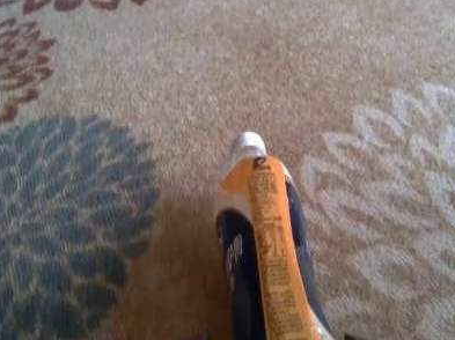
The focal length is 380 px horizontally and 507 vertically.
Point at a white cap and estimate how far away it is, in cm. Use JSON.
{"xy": [248, 145], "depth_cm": 29.0}
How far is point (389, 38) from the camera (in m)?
0.457
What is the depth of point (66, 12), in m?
0.544
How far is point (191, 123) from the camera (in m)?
0.387
